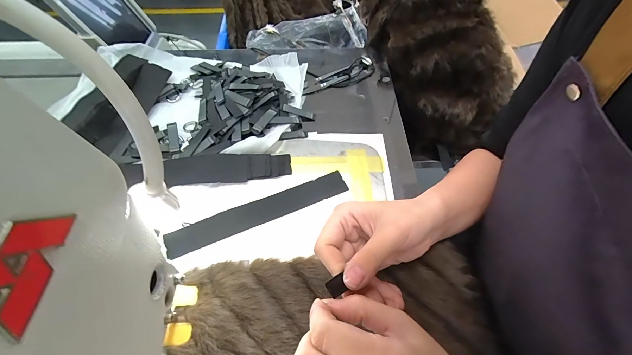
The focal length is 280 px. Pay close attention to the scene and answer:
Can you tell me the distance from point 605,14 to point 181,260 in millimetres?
393

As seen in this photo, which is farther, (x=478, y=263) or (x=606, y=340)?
(x=478, y=263)

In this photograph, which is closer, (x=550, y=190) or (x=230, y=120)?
(x=550, y=190)

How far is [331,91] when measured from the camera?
42.7 cm

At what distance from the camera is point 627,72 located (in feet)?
0.592

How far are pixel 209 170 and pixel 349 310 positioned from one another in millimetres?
225

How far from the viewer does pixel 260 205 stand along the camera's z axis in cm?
31.8

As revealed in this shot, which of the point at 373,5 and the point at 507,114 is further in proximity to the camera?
the point at 373,5

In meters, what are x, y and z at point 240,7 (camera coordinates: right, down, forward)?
(-0.170, -0.384, 0.634)

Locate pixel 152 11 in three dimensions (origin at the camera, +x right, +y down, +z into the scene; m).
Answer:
(-1.198, -1.218, 2.063)

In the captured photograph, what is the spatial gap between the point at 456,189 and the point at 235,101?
292 millimetres

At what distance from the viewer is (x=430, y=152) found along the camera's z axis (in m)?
0.689

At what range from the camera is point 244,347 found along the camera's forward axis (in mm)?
229

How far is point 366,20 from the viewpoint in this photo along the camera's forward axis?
1.741 ft

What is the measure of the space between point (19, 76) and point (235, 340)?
545 mm

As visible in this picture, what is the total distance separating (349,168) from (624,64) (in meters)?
0.235

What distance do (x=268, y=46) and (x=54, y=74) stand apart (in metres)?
0.343

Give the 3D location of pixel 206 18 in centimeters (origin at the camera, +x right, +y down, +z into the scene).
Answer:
(-79.3, -115.3, 204.4)

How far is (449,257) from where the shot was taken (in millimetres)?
270

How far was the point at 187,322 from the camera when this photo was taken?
246mm

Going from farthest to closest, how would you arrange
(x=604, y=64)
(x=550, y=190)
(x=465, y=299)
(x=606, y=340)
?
(x=465, y=299) > (x=550, y=190) > (x=604, y=64) > (x=606, y=340)

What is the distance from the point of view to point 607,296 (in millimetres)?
168

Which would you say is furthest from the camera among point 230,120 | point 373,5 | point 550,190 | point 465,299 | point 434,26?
point 373,5
